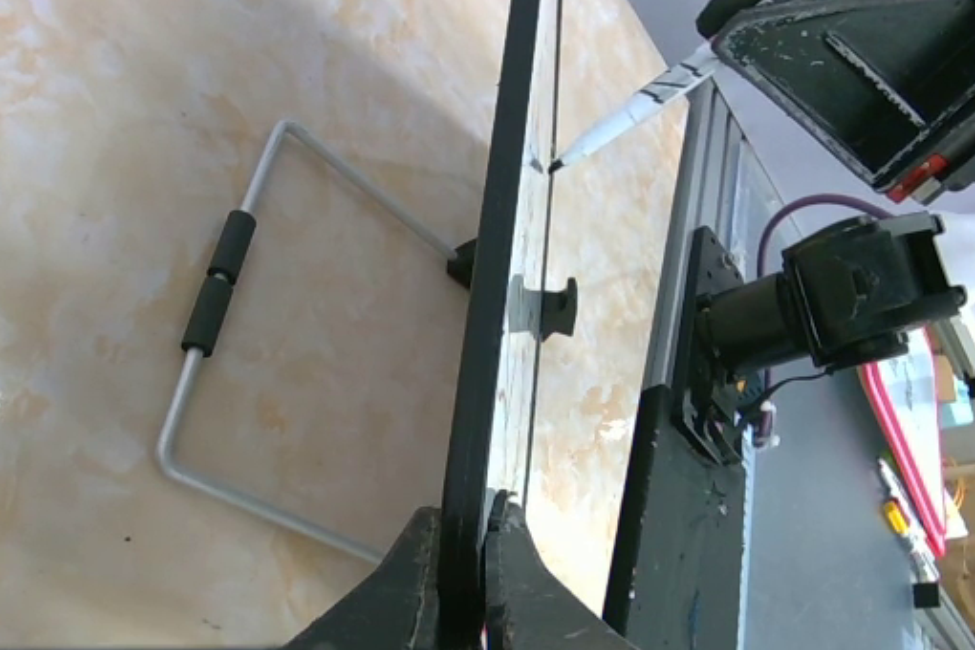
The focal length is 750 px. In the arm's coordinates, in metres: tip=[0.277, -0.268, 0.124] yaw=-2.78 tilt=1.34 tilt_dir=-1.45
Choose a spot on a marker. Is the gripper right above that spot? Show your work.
Marker: pixel (702, 64)
Where the gripper would land: (202, 587)
Error right in the picture ≈ 0.087 m
Error up in the picture ≈ 0.168 m
Picture right, in the arm's axes = (cos(yaw), sin(yaw)) = (cos(-2.78), sin(-2.78)) = (-0.935, -0.354)
Picture up, in the arm's axes = (-sin(yaw), cos(yaw)) = (0.354, -0.935)
Move = error right · picture right + error up · picture up = 0.087 · (-0.935, -0.354) + 0.168 · (0.354, -0.935) = (-0.022, -0.188) m
New position = tip + move = (0.277, -0.268) + (-0.022, -0.188) = (0.255, -0.456) m
Distance to move = √((-0.022)² + (-0.188)²) = 0.189 m
Lined up (within 0.02 m)? 0.189 ≥ 0.02, so no
